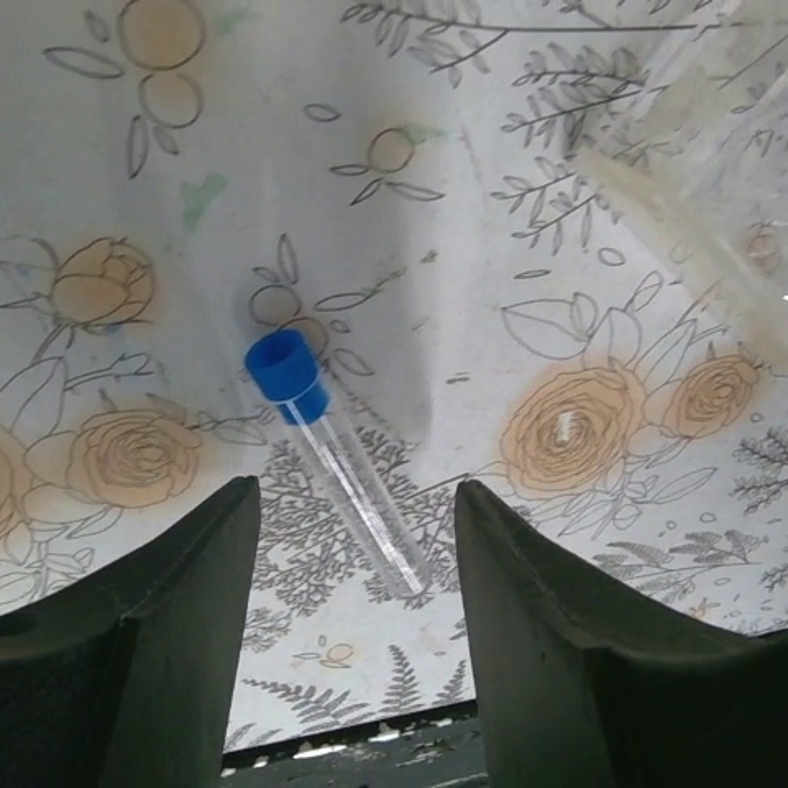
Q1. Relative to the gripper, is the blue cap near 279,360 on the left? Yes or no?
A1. yes

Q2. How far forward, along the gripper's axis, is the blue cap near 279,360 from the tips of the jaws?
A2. about 0.012 meters

